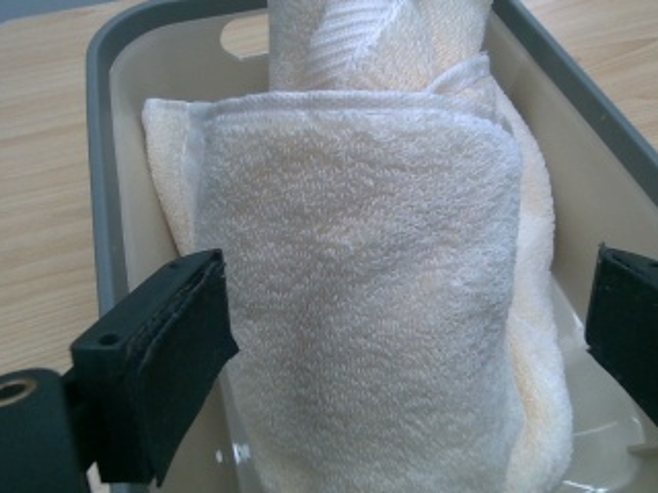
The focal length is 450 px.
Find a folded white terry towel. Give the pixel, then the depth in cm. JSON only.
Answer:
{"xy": [369, 298], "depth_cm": 11.0}

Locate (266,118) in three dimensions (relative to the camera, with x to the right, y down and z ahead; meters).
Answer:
(-0.015, -0.031, 0.110)

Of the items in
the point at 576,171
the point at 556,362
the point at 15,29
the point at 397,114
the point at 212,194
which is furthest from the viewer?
the point at 15,29

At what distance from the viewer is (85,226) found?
26.2cm

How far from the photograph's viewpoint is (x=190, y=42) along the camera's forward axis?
0.230 meters

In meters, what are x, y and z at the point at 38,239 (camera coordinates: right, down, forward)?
(-0.161, -0.004, 0.259)

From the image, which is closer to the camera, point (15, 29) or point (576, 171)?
point (576, 171)

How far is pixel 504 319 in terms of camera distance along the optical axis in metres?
0.119

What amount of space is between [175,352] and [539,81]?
0.197 m

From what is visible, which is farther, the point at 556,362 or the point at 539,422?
the point at 556,362

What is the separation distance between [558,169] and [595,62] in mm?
174

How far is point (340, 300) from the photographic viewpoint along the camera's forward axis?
0.369 feet

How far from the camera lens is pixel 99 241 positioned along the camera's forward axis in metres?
0.146

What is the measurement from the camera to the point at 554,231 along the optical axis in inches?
7.83

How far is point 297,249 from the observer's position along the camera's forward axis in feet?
0.373

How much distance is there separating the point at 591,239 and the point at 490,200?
114mm

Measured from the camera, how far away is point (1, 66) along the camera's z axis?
0.339 meters

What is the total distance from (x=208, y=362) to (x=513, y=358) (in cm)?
11.5

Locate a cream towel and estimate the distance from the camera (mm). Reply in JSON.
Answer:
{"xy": [543, 409], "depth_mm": 145}

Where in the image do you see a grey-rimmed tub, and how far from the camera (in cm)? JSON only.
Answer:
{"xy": [101, 185], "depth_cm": 15.8}
